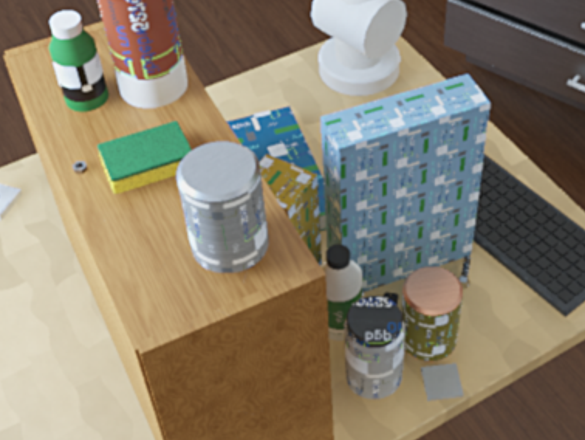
| depth reading for the tile at pixel (441, 381) | 120 centimeters |
| depth reading for the keyboard at pixel (540, 242) | 132 centimeters |
| the can at pixel (431, 313) range from camera | 114 centimeters |
| sensor-to-point at (499, 202) distance | 137 centimeters |
| closest between the point at (265, 48) and the point at (362, 369) | The point at (362, 369) |
